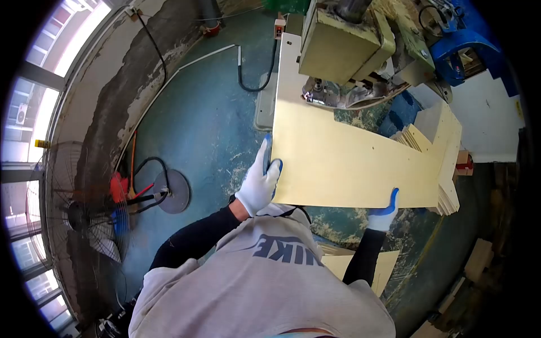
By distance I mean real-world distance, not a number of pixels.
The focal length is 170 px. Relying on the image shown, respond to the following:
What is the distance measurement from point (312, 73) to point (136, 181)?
185.3 centimetres

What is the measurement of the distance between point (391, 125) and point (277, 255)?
5.402 feet

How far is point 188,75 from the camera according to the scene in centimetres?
139.6

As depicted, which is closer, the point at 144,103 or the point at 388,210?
the point at 388,210

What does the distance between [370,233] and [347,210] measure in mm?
1148

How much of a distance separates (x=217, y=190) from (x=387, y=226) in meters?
1.288

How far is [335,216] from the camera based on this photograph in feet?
4.774

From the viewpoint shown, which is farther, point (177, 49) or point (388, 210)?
point (177, 49)

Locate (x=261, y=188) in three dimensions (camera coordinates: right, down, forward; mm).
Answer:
(-12, 31, 331)

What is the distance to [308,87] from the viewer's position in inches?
13.27

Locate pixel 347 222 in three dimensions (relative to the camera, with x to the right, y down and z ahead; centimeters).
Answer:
(74.3, 47.6, 144.1)

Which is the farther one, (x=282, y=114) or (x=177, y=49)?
(x=177, y=49)

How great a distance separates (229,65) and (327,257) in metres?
1.854

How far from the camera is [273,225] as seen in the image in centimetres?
40.2

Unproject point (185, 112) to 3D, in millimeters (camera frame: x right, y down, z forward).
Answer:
(-755, -548, 1403)

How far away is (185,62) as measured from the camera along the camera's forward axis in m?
1.390

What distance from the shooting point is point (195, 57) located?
4.523 ft

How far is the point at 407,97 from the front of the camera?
4.240ft

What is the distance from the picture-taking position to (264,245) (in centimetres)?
28.1

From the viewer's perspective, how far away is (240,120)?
144.0cm

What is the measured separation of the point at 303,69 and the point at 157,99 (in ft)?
5.675
